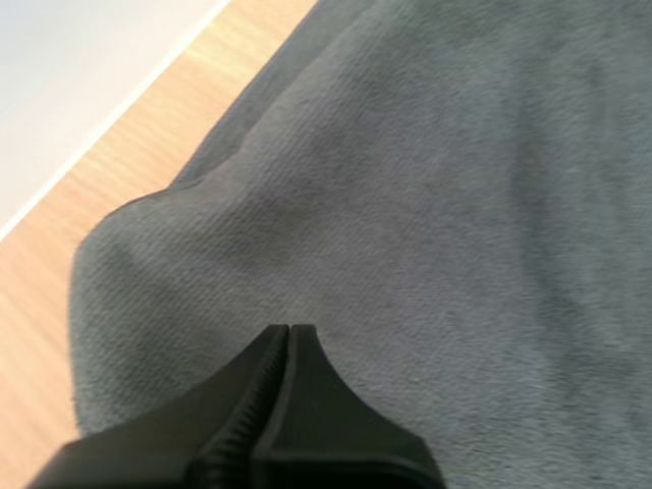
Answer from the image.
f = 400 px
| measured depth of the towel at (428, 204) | 15 centimetres |
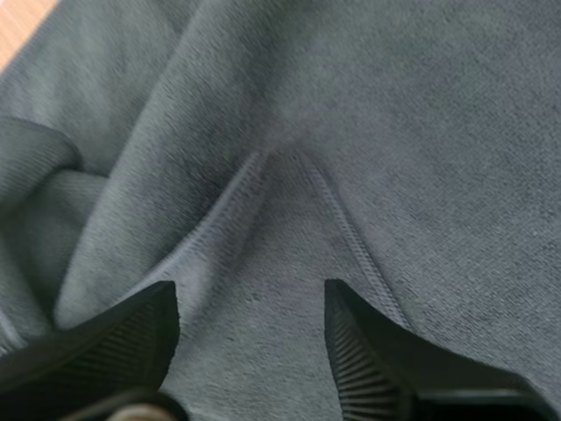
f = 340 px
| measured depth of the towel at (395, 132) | 16 centimetres |
